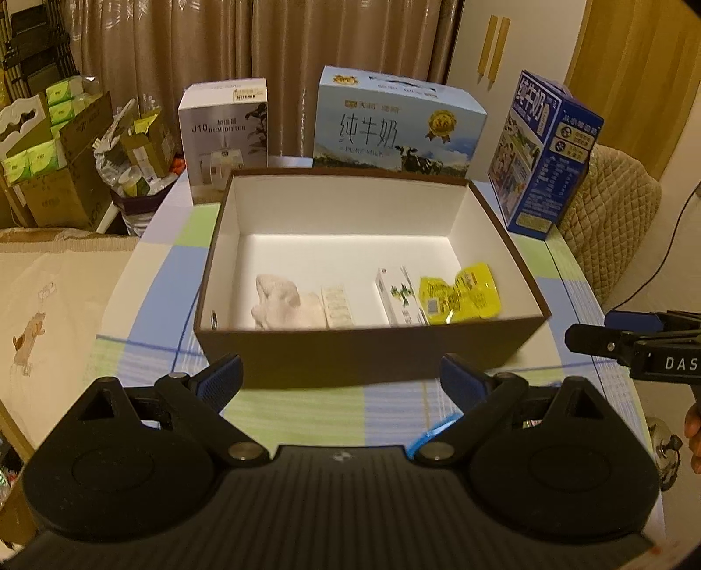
For the checked tablecloth at pixel <145, 272> versus the brown box at pixel <368, 351>, closer to the camera is the brown box.
Ranking point <512, 451> and point <239, 205> by depth, the farther comes out as point <239, 205>.
Relative to the camera, point <287, 301> sits at a depth of three hundred forty-eight millimetres.
Point <235, 419> appears at a camera distance of three hundred millimetres.
Depth-wise, of point <301, 39> and point <335, 130>, the nearer is point <335, 130>.
The actual distance between the checked tablecloth at pixel <145, 272> and the humidifier box at pixel <226, 136> is close to two hundred thirty millimetres.
Along the camera's viewing axis, the humidifier box at pixel <226, 136> is four hundred thirty-one millimetres out.
The range from the camera to point <398, 49> is one thousand one hundred one millimetres.
